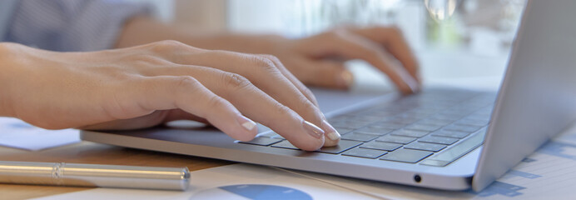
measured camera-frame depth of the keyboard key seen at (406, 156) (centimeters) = 39.6
